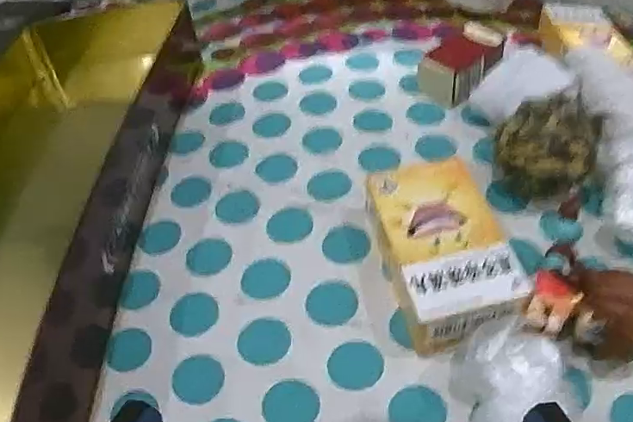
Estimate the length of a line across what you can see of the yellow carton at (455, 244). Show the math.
True size ≈ 5.5 cm
Opposite edges: (388, 269), (502, 227)
Size in the image = sqrt((502 - 388)^2 + (269 - 227)^2) = 121 px
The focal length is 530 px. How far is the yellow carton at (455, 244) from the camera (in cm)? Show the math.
Depth = focal length * true size / size in the image = 530 * 5.5 / 121 = 24.1 cm
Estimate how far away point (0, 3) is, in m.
0.450
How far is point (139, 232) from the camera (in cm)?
27.7
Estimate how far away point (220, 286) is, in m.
0.257
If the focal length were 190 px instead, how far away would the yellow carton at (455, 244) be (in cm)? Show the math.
Depth = focal length * true size / size in the image = 190 * 5.5 / 121 = 8.6 cm
